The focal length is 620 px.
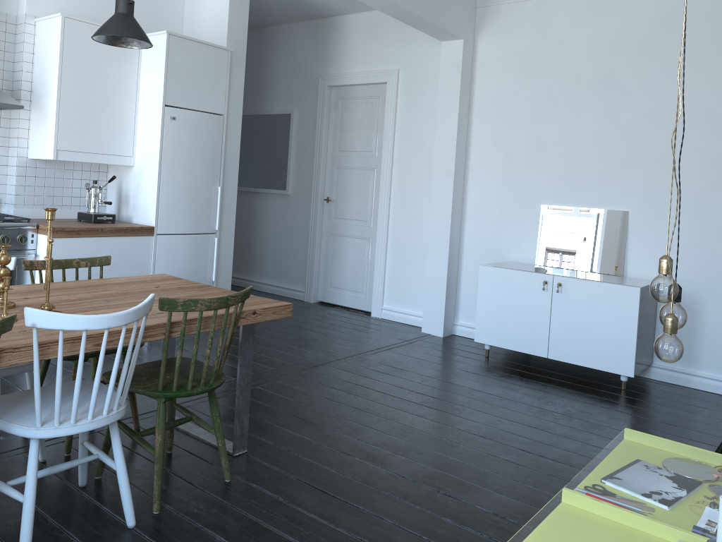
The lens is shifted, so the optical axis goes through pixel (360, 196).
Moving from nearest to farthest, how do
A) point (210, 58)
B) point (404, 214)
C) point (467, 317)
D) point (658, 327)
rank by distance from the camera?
1. point (658, 327)
2. point (210, 58)
3. point (467, 317)
4. point (404, 214)

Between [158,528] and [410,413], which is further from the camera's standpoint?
[410,413]

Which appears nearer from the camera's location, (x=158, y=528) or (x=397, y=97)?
(x=158, y=528)

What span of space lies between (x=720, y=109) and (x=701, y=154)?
336 millimetres

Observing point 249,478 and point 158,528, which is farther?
point 249,478

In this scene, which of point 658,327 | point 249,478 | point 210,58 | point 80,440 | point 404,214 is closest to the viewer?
point 80,440

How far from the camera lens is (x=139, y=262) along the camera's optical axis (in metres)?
4.67

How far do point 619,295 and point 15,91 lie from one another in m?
4.61

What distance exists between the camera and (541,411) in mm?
3762

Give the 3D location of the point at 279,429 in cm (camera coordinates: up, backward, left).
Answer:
(-121, -322, 42)

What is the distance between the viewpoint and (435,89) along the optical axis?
5887 mm

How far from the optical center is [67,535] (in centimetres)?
217

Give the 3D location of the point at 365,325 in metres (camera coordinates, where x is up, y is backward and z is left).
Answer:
(-1.20, -5.79, -0.04)

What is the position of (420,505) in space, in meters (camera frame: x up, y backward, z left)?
(-1.26, -2.54, -0.24)

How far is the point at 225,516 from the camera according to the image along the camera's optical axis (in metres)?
2.35

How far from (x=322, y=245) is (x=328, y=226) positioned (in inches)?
9.1

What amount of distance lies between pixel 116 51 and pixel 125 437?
2968mm

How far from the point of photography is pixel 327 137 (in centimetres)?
675

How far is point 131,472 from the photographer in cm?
265

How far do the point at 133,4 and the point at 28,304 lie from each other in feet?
7.71

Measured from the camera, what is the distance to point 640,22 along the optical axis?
4780mm

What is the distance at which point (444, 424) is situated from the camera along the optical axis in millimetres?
3450

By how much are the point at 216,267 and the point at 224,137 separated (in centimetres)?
110
